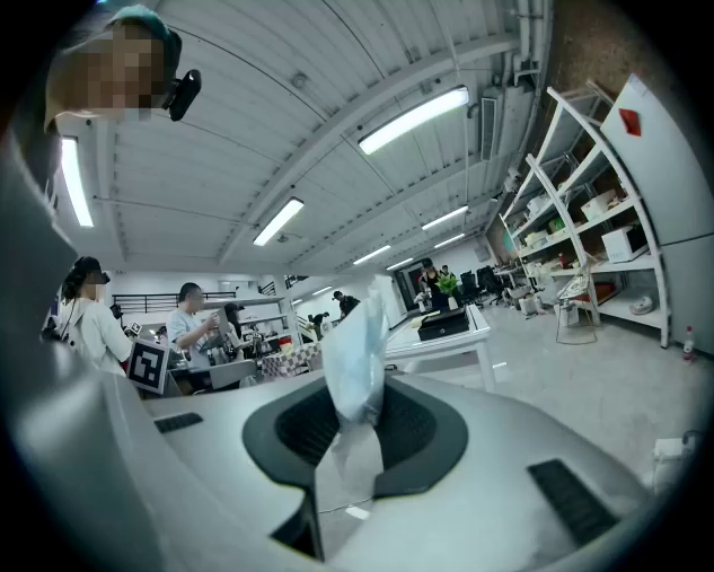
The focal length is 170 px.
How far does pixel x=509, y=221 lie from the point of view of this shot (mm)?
From the lens, pixel x=509, y=221 is about 2893 mm away.
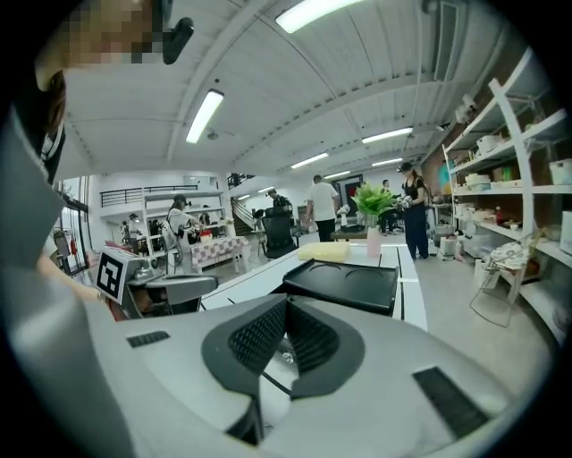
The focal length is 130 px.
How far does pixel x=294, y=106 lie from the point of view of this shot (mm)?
From the lens, pixel x=294, y=106 is about 2051 mm away.
